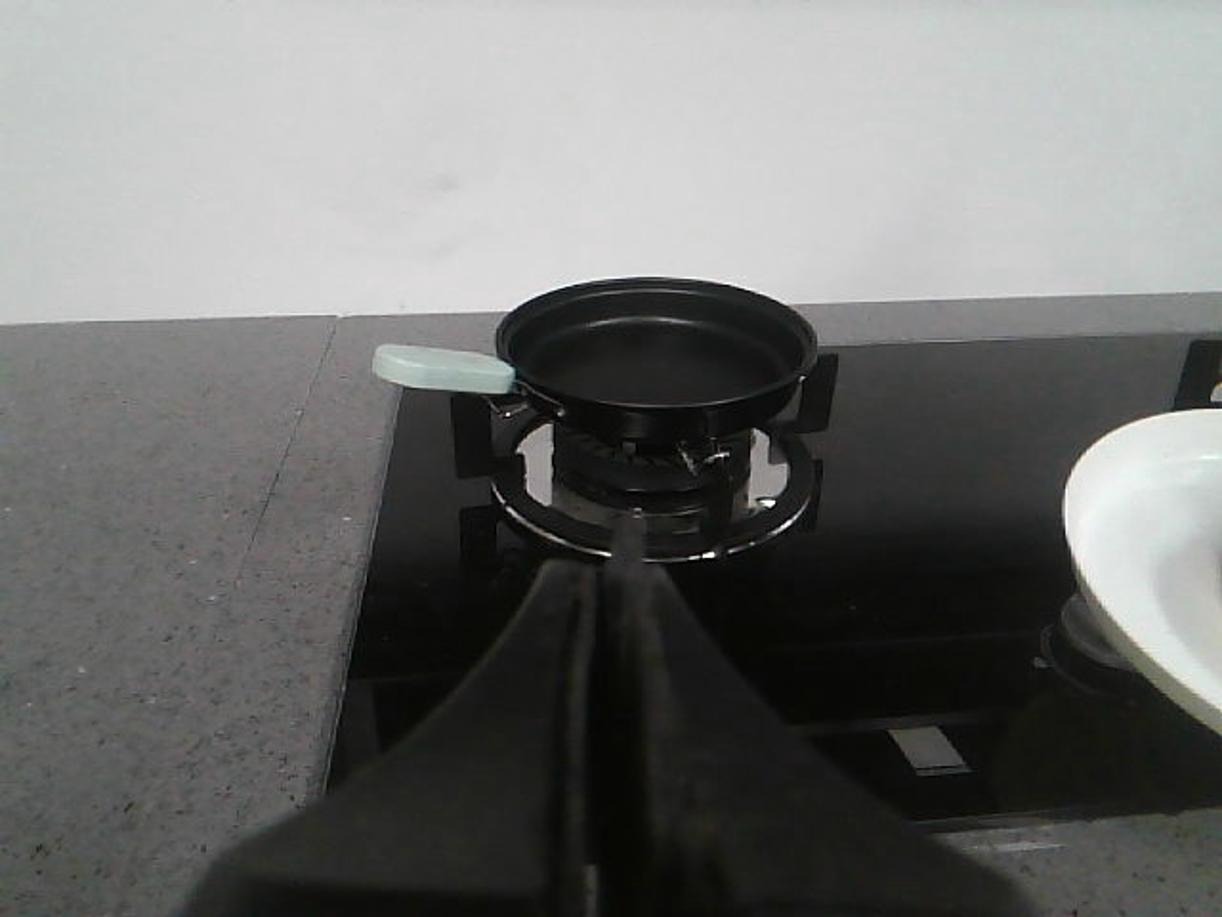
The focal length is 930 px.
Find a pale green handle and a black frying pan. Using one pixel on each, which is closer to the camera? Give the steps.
Pale green handle: at (413, 367), depth ~ 38.4 cm
Black frying pan: at (642, 358), depth ~ 53.3 cm
Compare the depths: 38.4 < 53.3
Closer to the camera: pale green handle
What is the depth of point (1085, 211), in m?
0.778
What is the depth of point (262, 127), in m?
0.672
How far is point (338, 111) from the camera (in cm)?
67.3
